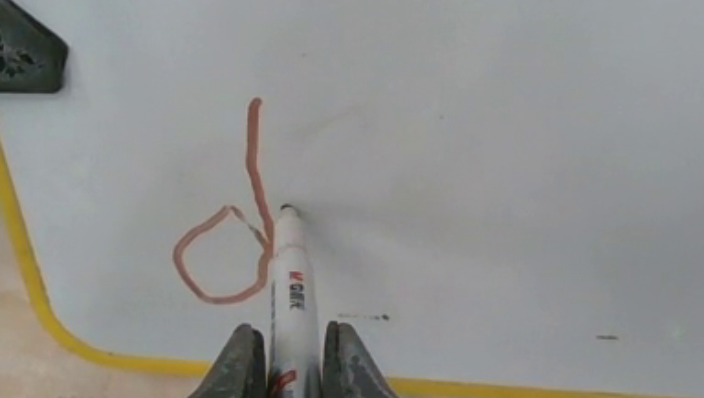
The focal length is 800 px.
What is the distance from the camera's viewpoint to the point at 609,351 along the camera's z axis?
233 mm

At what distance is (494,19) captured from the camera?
0.601 ft

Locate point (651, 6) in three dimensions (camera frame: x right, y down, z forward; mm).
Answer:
(65, -42, 177)

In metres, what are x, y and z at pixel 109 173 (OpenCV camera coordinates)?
(-0.067, -0.007, 0.216)

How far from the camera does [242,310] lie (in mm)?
244

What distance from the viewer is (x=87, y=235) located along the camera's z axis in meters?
0.23

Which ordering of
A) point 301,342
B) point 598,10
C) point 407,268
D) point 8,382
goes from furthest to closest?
point 8,382
point 407,268
point 598,10
point 301,342

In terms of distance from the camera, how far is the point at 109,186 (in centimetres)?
21.9

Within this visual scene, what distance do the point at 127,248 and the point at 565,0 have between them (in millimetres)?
136

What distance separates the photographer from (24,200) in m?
0.23

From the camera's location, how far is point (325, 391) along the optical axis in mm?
119

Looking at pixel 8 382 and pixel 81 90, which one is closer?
pixel 81 90

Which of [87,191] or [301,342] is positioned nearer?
[301,342]

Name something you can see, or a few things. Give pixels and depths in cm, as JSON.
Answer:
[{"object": "white marker", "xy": [294, 310], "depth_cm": 15.7}]

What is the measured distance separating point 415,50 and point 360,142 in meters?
0.03

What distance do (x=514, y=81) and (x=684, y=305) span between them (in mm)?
82

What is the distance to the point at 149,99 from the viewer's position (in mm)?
203

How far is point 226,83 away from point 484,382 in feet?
0.41
